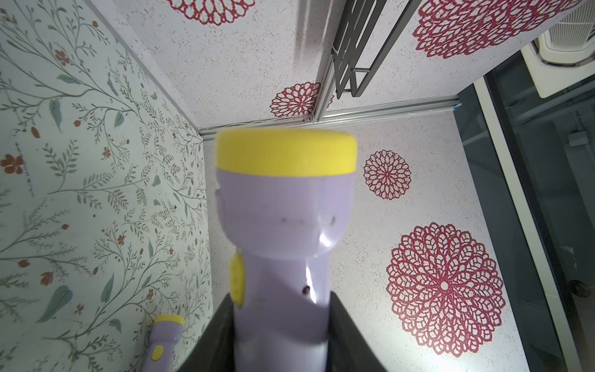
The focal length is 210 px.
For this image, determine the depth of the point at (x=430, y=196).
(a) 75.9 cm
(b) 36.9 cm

a

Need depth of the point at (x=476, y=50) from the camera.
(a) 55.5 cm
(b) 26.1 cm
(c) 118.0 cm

a

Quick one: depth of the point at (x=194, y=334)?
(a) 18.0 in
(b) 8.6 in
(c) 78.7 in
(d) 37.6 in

a

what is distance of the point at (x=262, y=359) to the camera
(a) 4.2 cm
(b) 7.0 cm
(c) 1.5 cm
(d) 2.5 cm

b

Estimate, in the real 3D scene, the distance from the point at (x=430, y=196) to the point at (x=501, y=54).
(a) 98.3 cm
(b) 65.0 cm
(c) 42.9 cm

c

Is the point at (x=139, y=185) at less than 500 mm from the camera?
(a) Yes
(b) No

a

